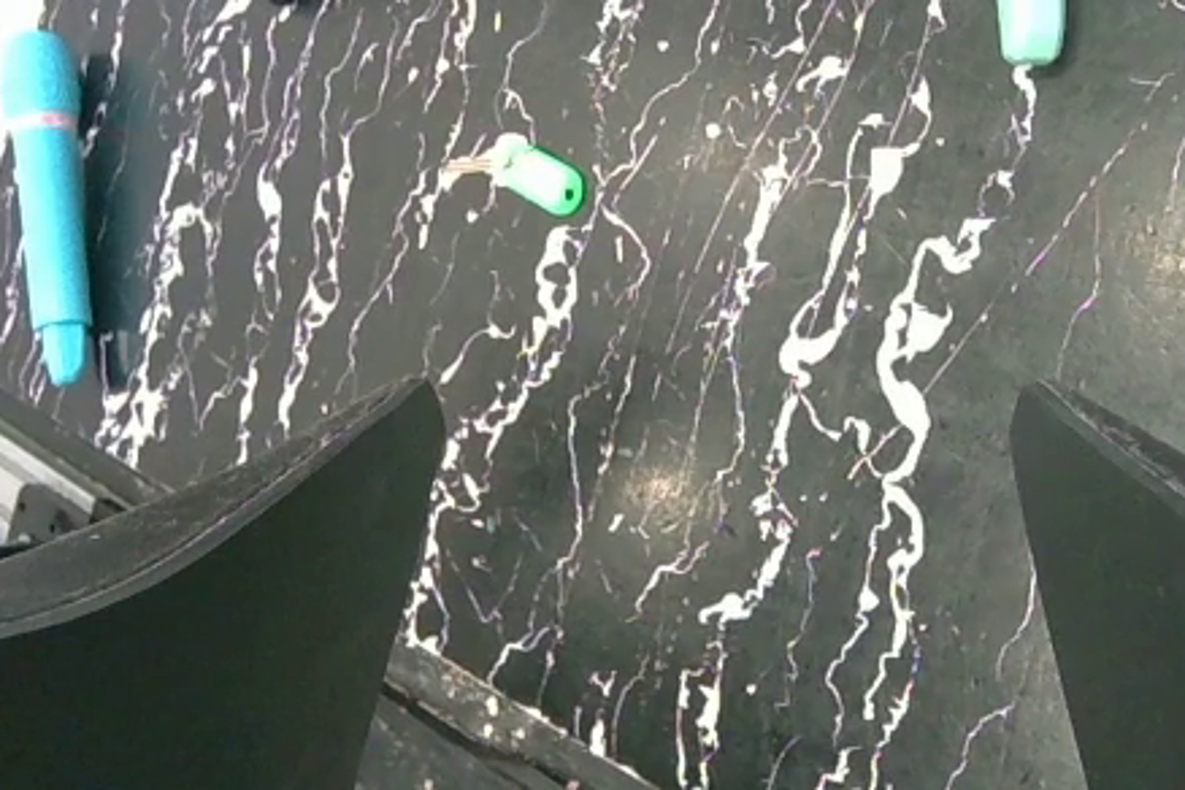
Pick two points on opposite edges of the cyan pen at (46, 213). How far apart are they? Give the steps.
Actual span ≈ 23.3 cm
Opposite edges: (37, 30), (55, 382)
Span in the image = √((55 - 37)² + (382 - 30)²) = 352 px
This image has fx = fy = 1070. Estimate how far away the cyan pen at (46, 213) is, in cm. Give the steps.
Depth = focal length × actual span / span in the image = 1070 × 23.3 / 352 = 70.8 cm
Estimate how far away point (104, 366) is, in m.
0.652
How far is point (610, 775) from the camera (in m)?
0.429
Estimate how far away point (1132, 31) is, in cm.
35.7
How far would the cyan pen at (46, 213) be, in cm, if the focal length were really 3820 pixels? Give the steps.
Depth = focal length × actual span / span in the image = 3820 × 23.3 / 352 = 252.9 cm
